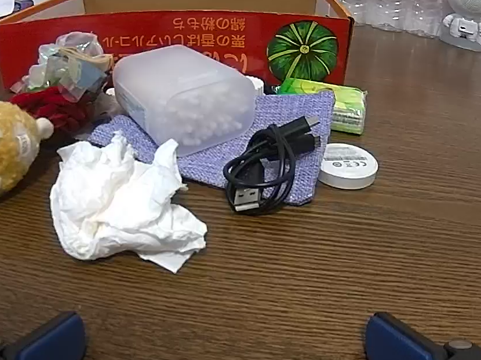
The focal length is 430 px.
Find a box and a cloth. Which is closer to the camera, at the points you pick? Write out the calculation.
Box: pixel (275, 32), depth ≈ 33.0 cm
Cloth: pixel (110, 202), depth ≈ 19.1 cm
Compare the depths: 19.1 < 33.0
Closer to the camera: cloth
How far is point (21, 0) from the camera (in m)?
0.464
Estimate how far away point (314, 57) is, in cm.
34.0
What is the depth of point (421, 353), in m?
0.098
